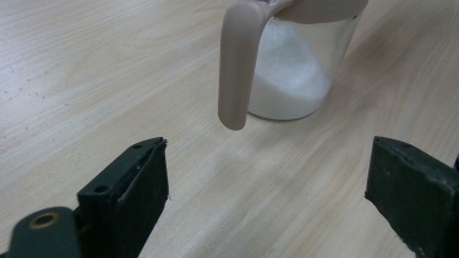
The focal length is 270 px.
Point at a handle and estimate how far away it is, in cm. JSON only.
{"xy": [250, 12], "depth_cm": 11.1}
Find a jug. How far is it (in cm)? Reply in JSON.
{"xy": [289, 25], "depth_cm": 13.3}
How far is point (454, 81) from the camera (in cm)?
23.9
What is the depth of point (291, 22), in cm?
12.9
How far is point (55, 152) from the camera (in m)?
0.16
